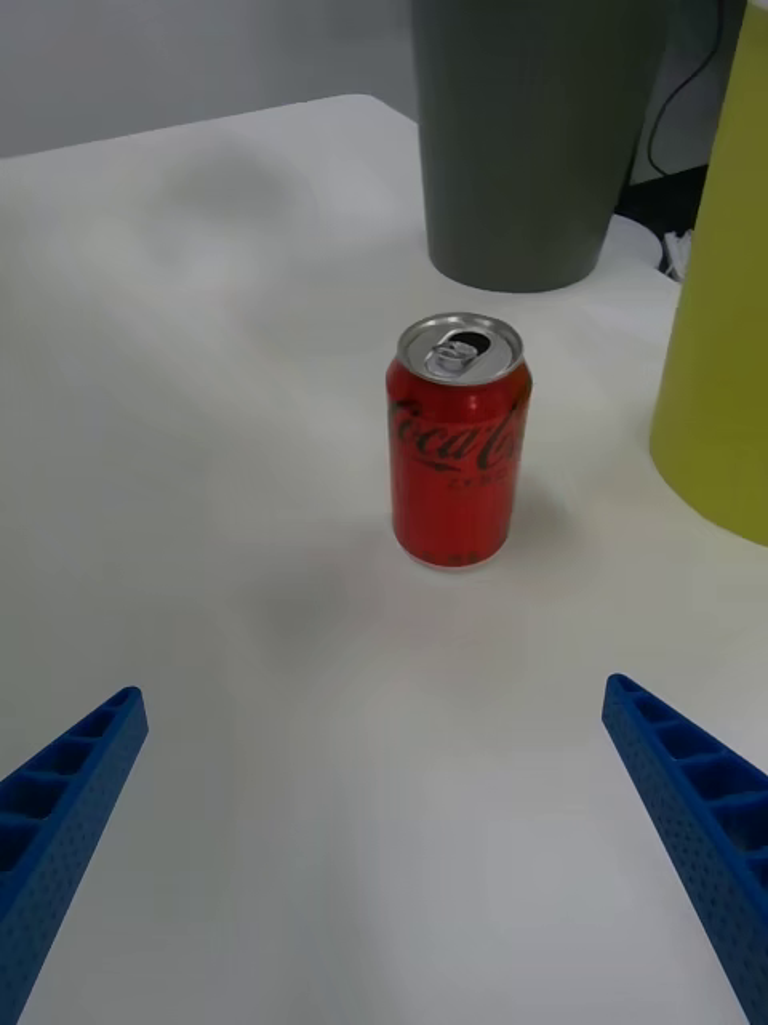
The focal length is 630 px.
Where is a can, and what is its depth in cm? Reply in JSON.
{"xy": [458, 441], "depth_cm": 27.1}
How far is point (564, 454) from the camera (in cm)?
40.8
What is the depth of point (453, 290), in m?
0.56
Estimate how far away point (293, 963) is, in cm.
22.4
